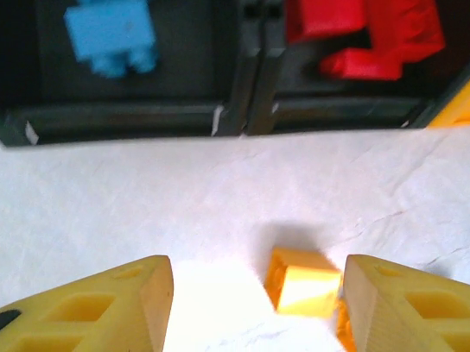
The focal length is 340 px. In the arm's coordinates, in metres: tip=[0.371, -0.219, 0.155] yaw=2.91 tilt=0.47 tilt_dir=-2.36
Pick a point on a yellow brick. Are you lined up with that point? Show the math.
Yellow brick: pixel (303, 283)
Going straight down, the gripper lands at: (202, 189)
Error right in the image: about 0.058 m
Error up in the image: about -0.058 m
Image right, in the arm's axes = (cos(yaw), sin(yaw)) = (cos(2.91), sin(2.91)) = (-0.973, 0.230)
Image up, in the arm's axes = (-sin(yaw), cos(yaw)) = (-0.230, -0.973)
Move = error right * image right + error up * image up = 0.058 * (-0.973, 0.230) + (-0.058) * (-0.230, -0.973) = (-0.043, 0.070) m
Target = tip + move = (0.371, -0.219) + (-0.043, 0.070) = (0.328, -0.149) m
Length of the move = sqrt((-0.043)^2 + 0.070^2) = 0.082 m
Lined up (within 0.02 m)? 0.082 >= 0.02, so no
